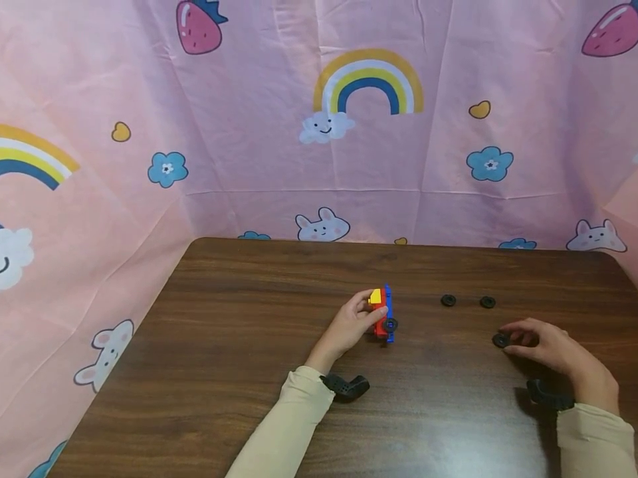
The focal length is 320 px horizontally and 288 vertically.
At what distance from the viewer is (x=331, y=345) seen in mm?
510

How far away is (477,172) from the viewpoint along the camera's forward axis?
0.585 metres

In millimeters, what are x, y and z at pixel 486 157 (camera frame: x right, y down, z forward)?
(309, -169, 557)

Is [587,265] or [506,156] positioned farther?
[587,265]

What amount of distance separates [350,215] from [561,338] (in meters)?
0.467

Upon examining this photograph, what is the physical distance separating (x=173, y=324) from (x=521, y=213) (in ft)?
2.445

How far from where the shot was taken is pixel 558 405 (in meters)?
0.418

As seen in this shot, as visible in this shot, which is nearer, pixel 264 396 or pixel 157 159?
pixel 264 396

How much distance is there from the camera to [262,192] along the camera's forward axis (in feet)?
2.358

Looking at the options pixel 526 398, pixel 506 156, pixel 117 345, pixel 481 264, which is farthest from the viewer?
pixel 481 264

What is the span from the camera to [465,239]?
2.339 feet

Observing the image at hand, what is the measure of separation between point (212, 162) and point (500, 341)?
0.670m

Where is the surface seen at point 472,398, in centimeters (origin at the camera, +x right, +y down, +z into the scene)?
(24.8, 28.5, 48.9)

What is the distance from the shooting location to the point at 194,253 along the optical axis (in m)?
0.799

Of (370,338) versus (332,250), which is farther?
(332,250)

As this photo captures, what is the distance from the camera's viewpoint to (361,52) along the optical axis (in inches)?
19.53

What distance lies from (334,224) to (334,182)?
0.120 meters

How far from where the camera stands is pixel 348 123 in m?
0.580

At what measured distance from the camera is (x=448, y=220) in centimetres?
68.6

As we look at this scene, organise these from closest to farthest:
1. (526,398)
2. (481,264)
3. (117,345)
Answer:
(526,398) < (117,345) < (481,264)

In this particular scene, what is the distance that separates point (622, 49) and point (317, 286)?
2.202 feet

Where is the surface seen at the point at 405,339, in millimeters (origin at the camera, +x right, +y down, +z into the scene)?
(159, 204, 569)

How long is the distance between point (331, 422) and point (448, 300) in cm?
32.2
